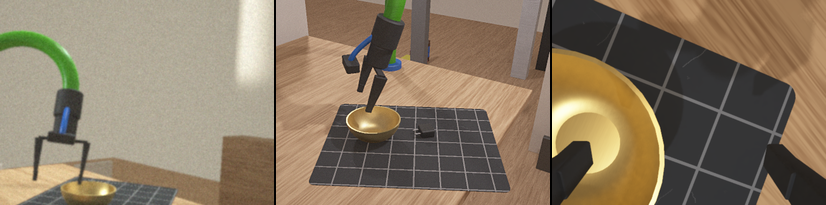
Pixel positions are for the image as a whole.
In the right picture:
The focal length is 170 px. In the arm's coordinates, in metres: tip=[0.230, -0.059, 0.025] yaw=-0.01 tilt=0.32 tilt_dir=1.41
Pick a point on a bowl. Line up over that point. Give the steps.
Bowl: pixel (608, 130)
Spot straight below the gripper: (677, 133)
Error right in the picture ≈ -0.063 m
Error up in the picture ≈ 0.002 m
Picture right, in the arm's axes = (cos(yaw), sin(yaw)) = (cos(-0.01), sin(-0.01)) = (1.000, -0.010)
Picture up, in the arm's axes = (-sin(yaw), cos(yaw)) = (0.010, 1.000)
Move = error right * picture right + error up * picture up = -0.063 * (1.000, -0.010) + 0.002 * (0.010, 1.000) = (-0.063, 0.003) m
New position = tip + move = (0.230, -0.059) + (-0.063, 0.003) = (0.167, -0.056) m
Length of the move = sqrt((-0.063)^2 + 0.003^2) = 0.063 m
Lined up before moving (within 0.02 m)? 0.063 >= 0.02, so no
